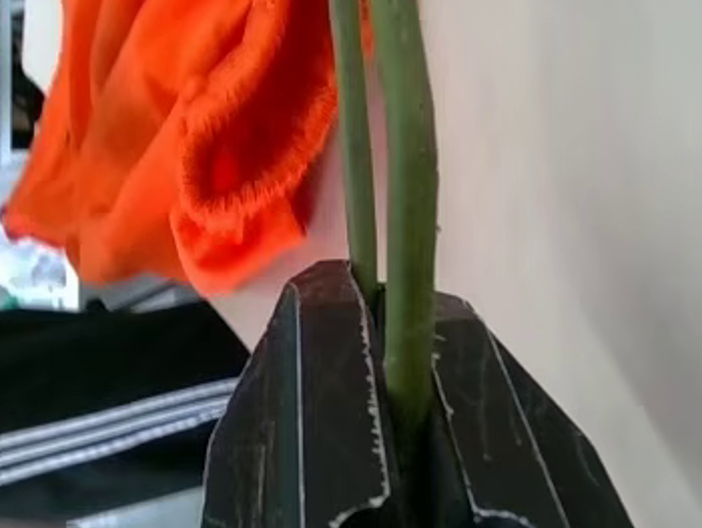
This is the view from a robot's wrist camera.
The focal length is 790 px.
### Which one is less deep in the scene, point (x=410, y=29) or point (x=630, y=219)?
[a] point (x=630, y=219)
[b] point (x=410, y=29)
b

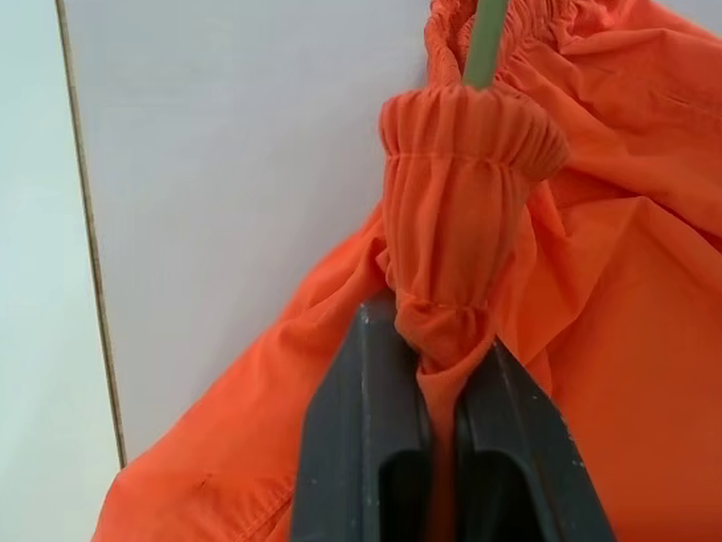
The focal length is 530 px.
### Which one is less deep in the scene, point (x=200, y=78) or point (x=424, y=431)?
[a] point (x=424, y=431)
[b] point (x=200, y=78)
a

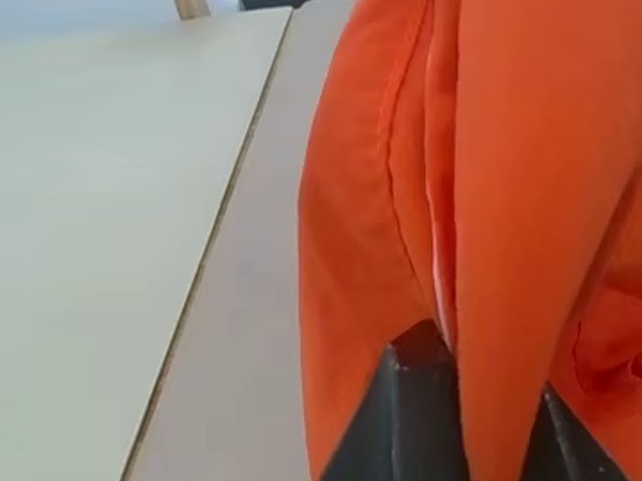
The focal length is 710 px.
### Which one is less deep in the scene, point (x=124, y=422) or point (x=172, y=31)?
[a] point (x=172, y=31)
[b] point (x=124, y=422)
b

